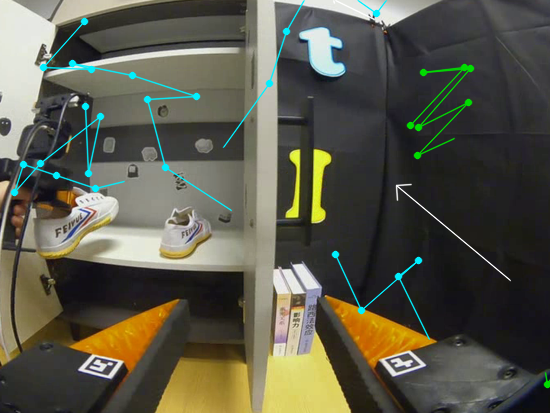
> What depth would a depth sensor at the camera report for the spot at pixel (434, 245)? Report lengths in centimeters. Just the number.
81.9
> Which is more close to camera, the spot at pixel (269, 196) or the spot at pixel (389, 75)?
spot at pixel (269, 196)
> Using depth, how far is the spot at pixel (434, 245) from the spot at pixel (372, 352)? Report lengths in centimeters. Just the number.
92.0
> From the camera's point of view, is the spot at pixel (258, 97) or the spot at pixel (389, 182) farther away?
spot at pixel (389, 182)
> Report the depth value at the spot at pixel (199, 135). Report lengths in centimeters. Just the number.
68.2
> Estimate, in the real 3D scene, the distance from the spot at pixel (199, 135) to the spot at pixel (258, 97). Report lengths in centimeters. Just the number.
55.9
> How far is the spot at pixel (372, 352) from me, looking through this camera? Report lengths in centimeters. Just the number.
8.6
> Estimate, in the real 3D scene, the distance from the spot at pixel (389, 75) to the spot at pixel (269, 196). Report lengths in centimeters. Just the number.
116.2
